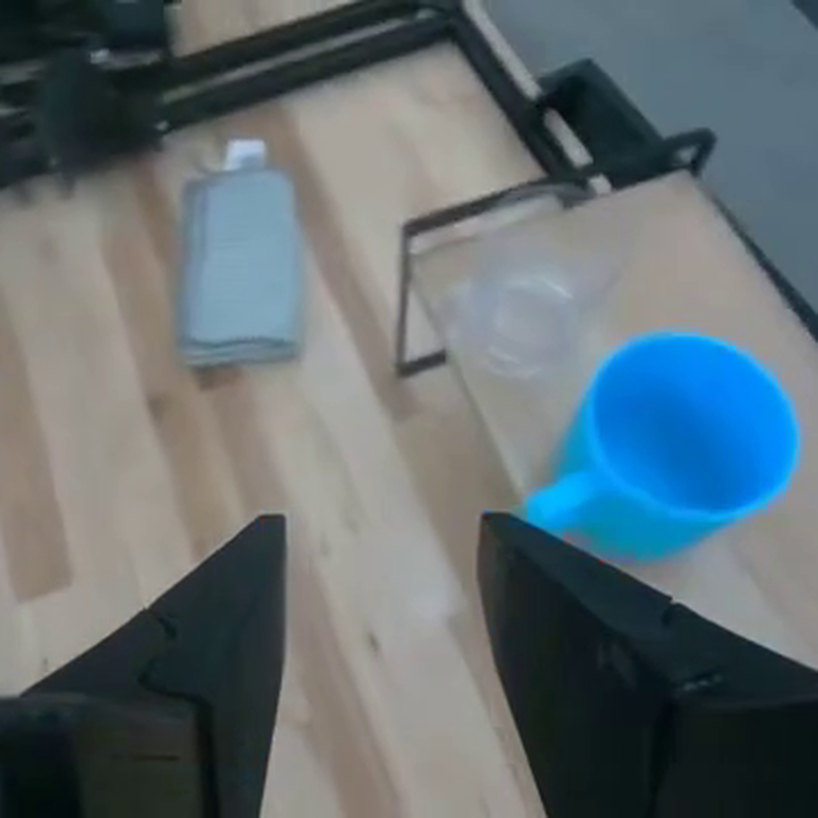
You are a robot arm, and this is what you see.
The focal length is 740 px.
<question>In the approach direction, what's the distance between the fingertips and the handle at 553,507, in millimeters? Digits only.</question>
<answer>187</answer>
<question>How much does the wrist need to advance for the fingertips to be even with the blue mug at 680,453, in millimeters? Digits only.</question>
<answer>239</answer>
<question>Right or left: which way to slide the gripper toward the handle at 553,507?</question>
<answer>right</answer>
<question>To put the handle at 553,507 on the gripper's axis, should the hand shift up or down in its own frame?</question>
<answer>down</answer>
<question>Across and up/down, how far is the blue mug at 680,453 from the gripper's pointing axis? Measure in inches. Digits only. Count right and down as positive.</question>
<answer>(+6.7, +3.6)</answer>
